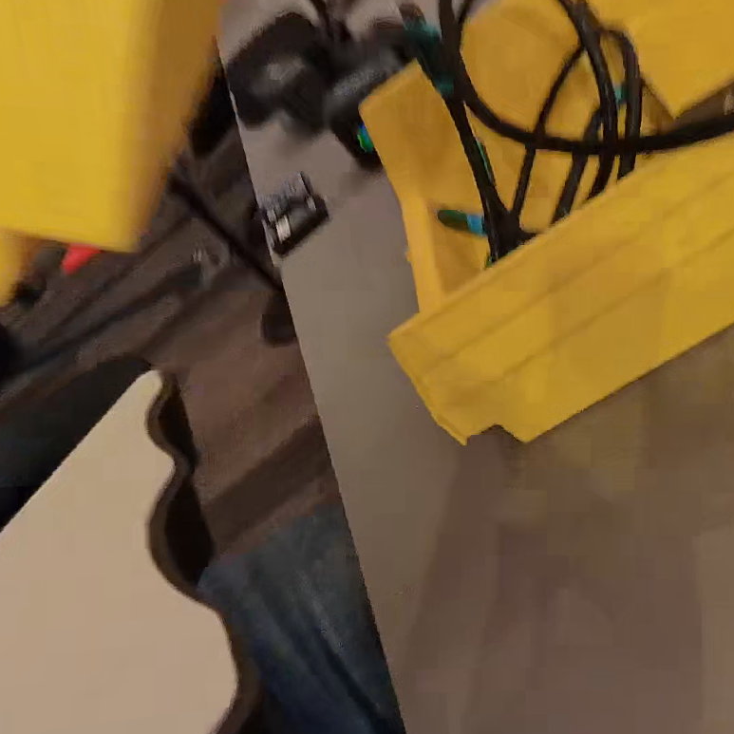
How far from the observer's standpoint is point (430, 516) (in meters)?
0.380

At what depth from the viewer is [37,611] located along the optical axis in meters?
0.087

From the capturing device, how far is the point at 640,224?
0.281m

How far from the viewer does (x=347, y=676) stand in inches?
15.10

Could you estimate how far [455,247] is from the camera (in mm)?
445
